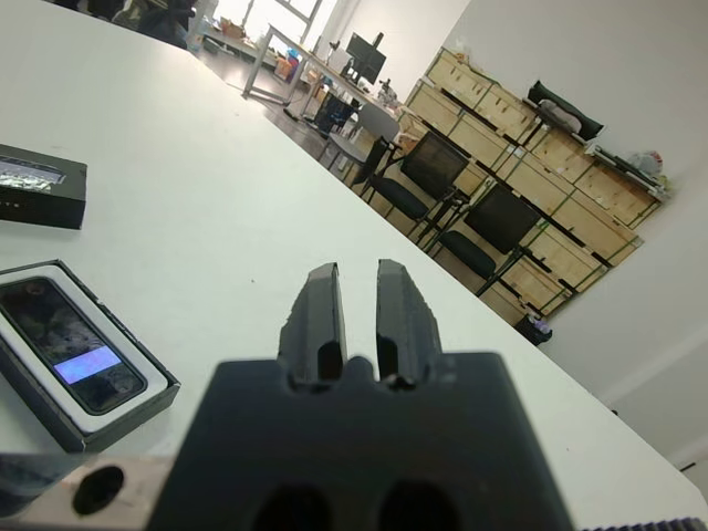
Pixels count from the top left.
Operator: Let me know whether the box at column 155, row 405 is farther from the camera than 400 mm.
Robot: no
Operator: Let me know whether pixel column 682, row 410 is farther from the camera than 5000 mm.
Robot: no
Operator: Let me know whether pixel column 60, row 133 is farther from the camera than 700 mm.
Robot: no
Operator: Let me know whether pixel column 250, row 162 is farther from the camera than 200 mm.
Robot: yes
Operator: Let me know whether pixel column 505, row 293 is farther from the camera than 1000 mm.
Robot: yes
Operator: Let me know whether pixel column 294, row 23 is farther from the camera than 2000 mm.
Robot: yes
